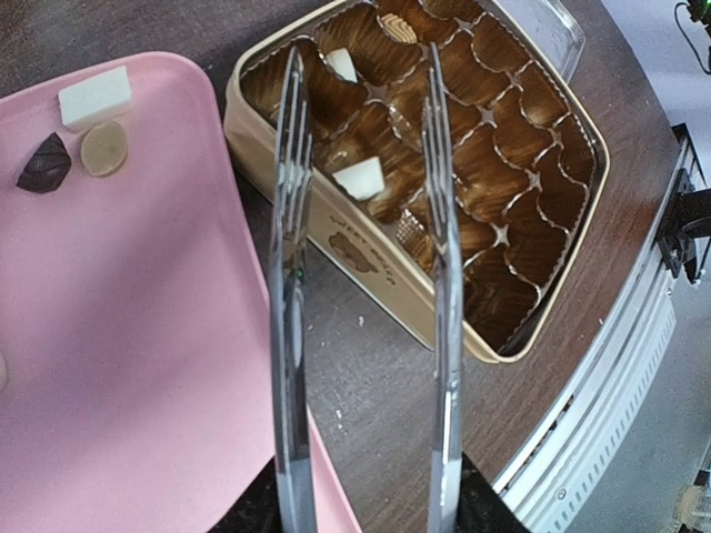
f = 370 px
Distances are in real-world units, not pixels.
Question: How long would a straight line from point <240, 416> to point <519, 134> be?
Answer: around 21.9 cm

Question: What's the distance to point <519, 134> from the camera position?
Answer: around 20.2 cm

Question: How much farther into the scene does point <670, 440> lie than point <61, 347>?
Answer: around 22.0 cm

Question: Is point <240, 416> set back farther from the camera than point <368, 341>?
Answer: no

